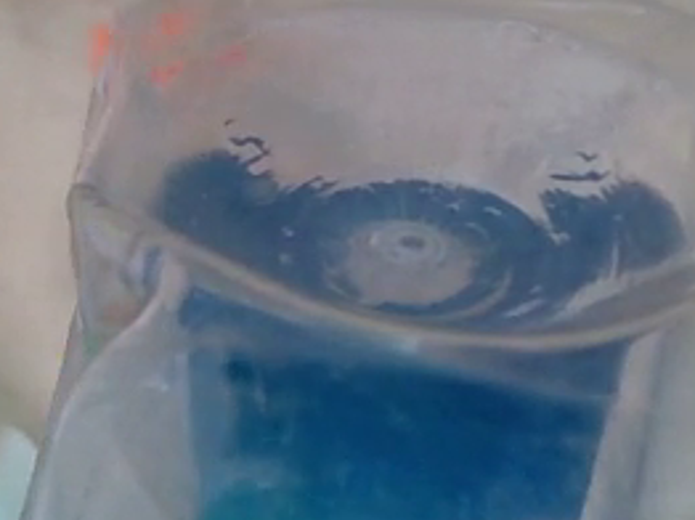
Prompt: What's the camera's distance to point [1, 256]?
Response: around 0.310 m

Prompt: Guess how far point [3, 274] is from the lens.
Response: around 0.311 m

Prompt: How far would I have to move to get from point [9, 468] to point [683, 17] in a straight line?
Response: around 0.235 m

